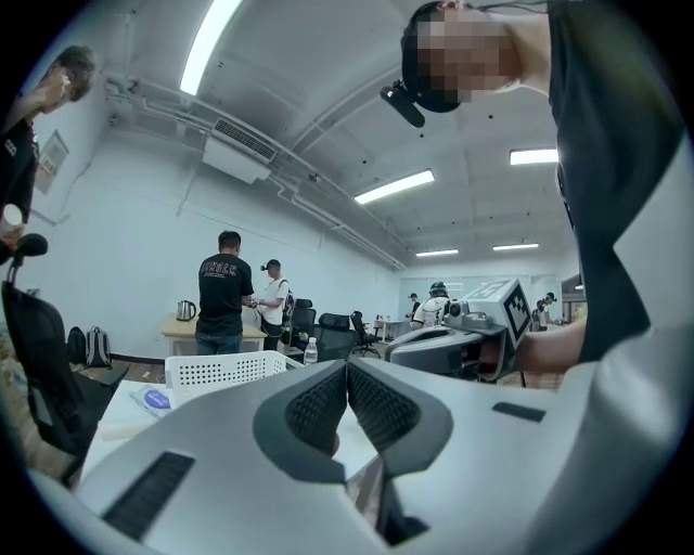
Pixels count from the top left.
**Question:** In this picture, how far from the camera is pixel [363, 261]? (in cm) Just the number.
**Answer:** 475.9

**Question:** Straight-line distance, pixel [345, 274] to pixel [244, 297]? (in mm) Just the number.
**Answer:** 3048

